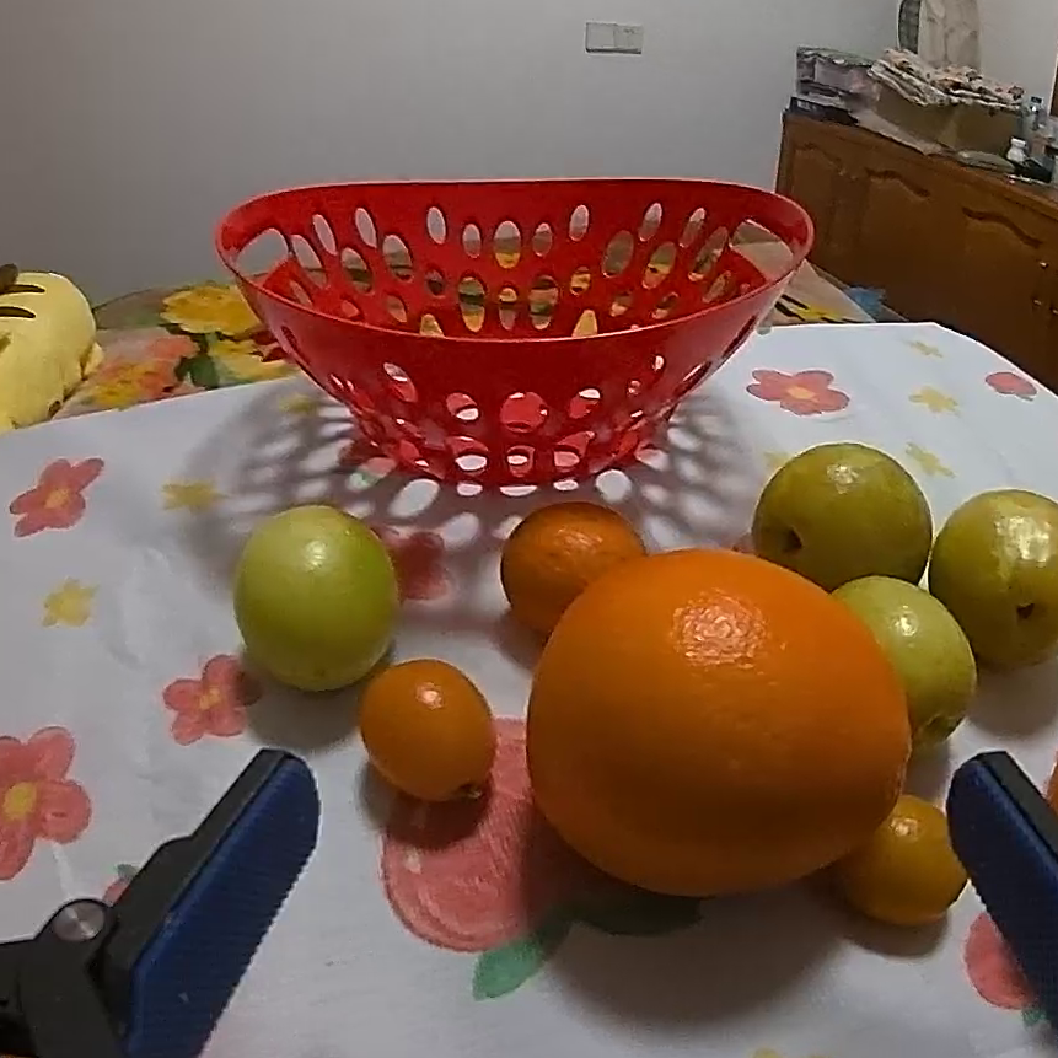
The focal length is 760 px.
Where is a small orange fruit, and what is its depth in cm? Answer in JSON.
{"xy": [428, 719], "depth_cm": 17.8}
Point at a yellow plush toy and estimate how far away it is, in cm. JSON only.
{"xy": [11, 347], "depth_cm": 67.7}
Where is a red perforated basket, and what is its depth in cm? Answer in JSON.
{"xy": [516, 369], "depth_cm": 22.2}
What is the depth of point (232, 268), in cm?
22.8
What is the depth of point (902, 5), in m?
1.904
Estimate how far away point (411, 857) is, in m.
0.175
